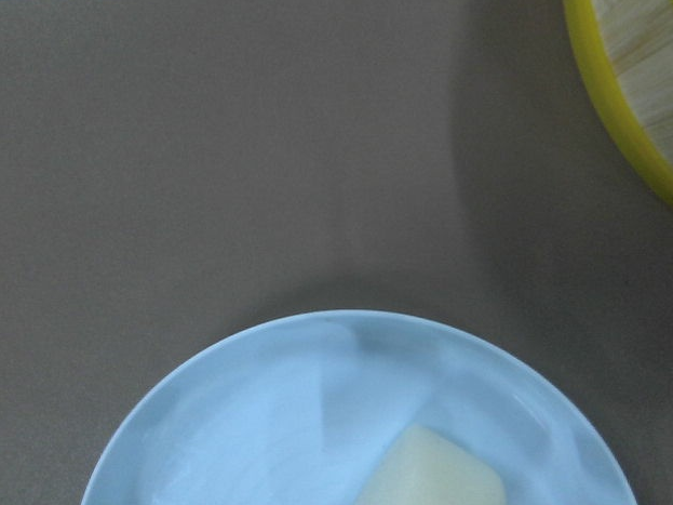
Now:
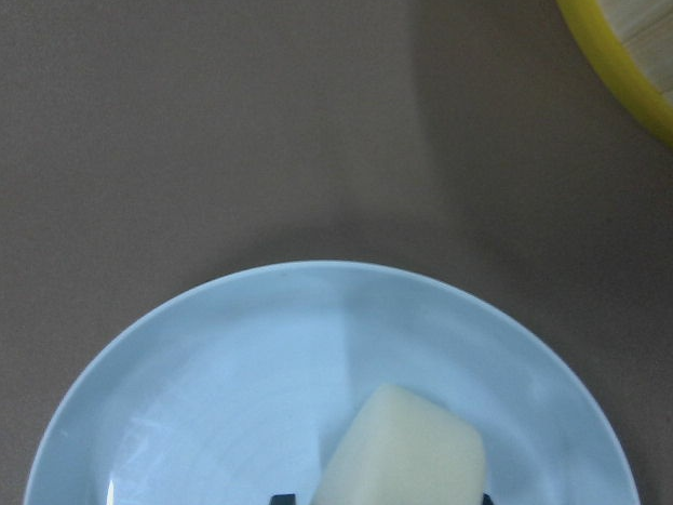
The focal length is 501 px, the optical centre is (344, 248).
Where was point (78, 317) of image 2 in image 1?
[133, 347]
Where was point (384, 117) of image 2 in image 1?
[421, 178]
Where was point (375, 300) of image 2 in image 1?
[407, 346]
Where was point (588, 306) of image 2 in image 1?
[605, 361]
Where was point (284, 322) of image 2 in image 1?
[322, 362]
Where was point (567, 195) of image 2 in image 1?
[588, 256]
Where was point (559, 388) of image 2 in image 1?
[576, 439]
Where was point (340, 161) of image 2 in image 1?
[379, 217]
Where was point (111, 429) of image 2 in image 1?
[159, 454]
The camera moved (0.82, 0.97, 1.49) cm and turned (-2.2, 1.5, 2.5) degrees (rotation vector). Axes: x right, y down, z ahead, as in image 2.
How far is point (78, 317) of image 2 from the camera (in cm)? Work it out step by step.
In image 1: (133, 347)
Lens distortion: small
With the camera's turn undone = (133, 347) rotated by (2.2, -1.5, -2.5) degrees = (123, 338)
Shift in x = 123 − 78 = 45 px
Pixels from centre = 123 − 344 = -221 px
Depth = (focal length × move right − pixels from centre × move ahead) ÷ shift = (501 × 0.82 − (-221) × 1.49) ÷ 45 = (410.82 − (-329.29)) ÷ 45 = 740.11 ÷ 45 = 16.4 cm
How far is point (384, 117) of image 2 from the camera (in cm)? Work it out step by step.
In image 1: (421, 178)
Lens distortion: small
With the camera's turn undone = (421, 178) rotated by (2.2, -1.5, -2.5) degrees = (405, 156)
Shift in y = 156 − 117 = 39 px
Pixels from centre = 156 − 248 = -92 px
Depth = (focal length × move down − pixels from centre × move ahead) ÷ shift = (501 × 0.97 − (-92) × 1.49) ÷ 39 = (485.97 − (-137.08)) ÷ 39 = 623.05 ÷ 39 = 16.0 cm
